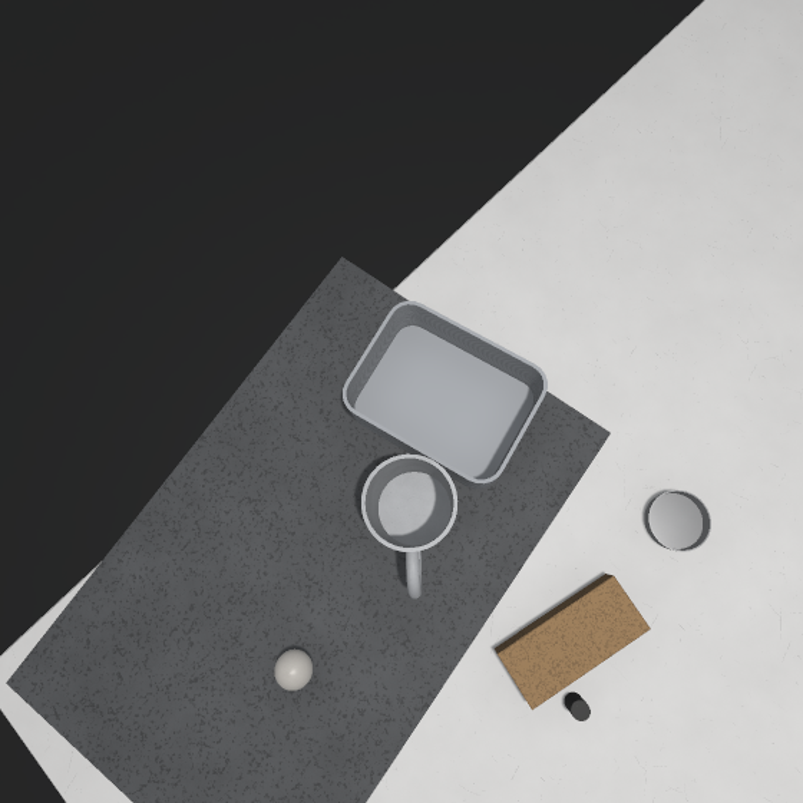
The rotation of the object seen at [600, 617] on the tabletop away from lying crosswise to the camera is 32 degrees.
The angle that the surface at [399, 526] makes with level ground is 0 degrees.
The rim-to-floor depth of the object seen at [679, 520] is 1 cm.
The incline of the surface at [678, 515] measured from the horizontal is 0 degrees.
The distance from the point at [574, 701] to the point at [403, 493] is 22 cm.
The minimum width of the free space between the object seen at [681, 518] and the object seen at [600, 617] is 5 cm.
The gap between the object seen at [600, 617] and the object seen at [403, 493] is 8 cm.
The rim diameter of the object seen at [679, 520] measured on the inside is 5 cm.
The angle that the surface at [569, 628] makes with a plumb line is 90 degrees.
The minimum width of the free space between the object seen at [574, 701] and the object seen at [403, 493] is 15 cm.
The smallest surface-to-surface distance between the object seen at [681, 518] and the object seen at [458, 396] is 13 cm.
